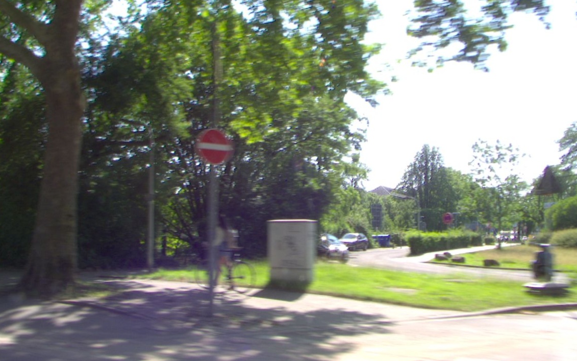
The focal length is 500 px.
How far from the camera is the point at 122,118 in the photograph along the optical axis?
18.8 meters

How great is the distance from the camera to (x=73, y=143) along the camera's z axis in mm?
10981

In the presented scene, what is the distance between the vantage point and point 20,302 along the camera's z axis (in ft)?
29.5

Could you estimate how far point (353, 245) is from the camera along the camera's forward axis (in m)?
44.3

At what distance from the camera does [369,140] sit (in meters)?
43.6

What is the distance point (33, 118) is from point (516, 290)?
14.5 m

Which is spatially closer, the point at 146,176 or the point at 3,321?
the point at 3,321

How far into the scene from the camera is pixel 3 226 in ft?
53.4

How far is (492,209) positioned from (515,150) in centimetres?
493

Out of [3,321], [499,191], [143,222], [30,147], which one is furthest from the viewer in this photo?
[499,191]

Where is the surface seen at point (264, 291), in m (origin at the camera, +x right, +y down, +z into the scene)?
(-0.54, 2.35, 10.83)

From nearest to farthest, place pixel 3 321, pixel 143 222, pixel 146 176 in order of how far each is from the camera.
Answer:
pixel 3 321 → pixel 146 176 → pixel 143 222

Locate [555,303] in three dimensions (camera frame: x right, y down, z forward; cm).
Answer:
(527, 235, 996)

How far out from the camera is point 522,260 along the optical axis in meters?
28.9

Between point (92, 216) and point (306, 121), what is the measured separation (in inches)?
550

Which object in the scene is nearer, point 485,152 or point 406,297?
point 406,297

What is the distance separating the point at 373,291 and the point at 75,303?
5905 millimetres

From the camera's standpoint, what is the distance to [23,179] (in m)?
15.8

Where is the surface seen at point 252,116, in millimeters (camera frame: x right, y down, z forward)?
(-1093, -1856, 15340)

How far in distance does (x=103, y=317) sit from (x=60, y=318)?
67 cm

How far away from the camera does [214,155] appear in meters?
8.56

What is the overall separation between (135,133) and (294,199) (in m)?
8.08

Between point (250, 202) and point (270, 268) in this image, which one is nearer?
point (270, 268)
